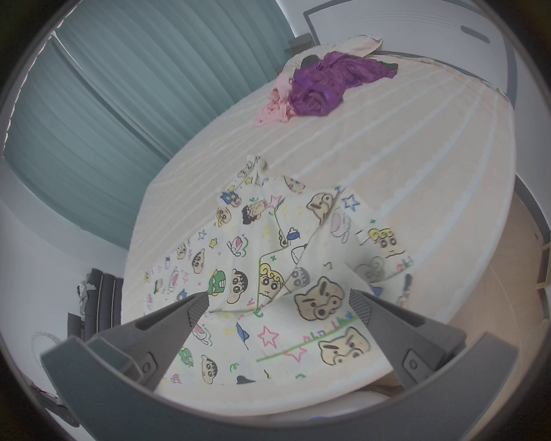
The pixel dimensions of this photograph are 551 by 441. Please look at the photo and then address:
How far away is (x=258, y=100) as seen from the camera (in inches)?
27.35

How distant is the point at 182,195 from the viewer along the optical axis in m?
0.505

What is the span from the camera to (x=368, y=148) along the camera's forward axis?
0.235 metres

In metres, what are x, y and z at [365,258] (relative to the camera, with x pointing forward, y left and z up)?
(0.162, -0.110, -0.046)

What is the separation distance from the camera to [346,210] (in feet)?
0.651

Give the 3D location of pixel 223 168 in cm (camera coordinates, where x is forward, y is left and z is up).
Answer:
(44.0, 16.3, 16.6)

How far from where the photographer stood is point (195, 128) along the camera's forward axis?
119.0 cm

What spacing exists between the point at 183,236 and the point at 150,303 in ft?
0.738

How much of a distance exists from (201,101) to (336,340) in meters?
1.699

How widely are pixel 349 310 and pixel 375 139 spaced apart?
0.301 meters

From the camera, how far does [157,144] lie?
3.618 ft

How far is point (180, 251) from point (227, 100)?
58.30 inches

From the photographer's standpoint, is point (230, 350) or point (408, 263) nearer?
point (408, 263)

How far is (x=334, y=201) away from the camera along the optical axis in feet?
0.689

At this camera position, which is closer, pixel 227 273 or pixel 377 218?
pixel 377 218

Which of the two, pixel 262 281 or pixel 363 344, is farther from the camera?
pixel 262 281

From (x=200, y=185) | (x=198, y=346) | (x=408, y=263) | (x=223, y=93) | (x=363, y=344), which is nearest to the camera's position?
(x=363, y=344)

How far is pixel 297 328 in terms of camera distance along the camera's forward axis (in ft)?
0.448

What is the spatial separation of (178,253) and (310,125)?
47.7cm

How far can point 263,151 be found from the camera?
0.377 meters

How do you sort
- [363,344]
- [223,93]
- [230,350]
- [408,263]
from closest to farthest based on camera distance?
[363,344] < [408,263] < [230,350] < [223,93]

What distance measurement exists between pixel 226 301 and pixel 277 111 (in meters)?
0.525

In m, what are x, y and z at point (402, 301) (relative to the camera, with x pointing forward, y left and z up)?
(0.117, -0.136, -0.086)
